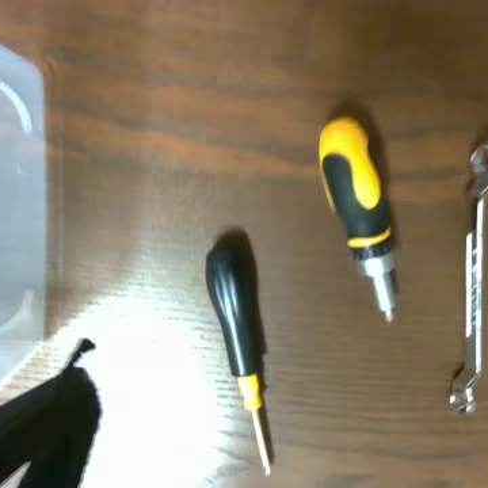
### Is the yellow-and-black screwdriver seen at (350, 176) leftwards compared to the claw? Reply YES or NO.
NO

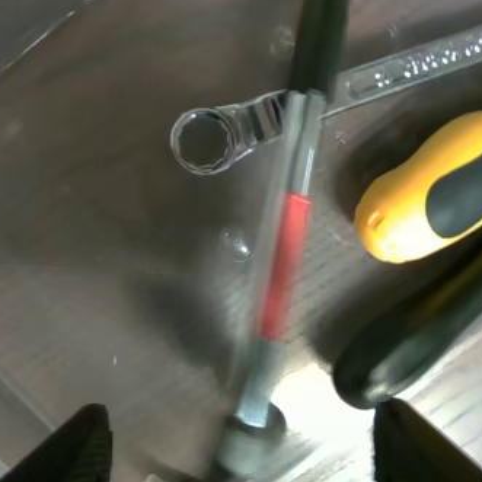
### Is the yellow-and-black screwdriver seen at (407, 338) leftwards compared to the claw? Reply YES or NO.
NO

